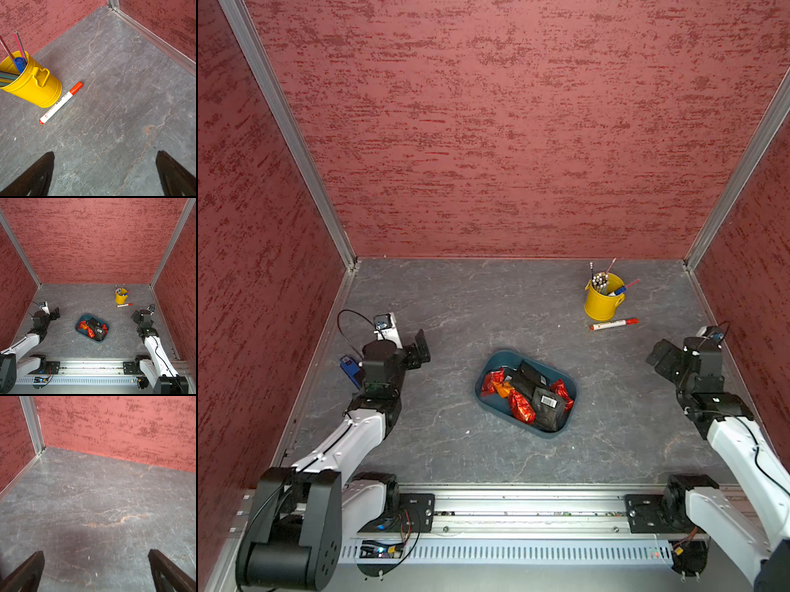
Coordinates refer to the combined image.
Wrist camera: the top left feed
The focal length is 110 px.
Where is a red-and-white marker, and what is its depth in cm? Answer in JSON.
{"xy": [60, 102], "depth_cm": 29.0}
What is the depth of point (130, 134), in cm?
22.6
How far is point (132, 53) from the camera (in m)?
0.305
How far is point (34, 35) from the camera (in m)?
0.416
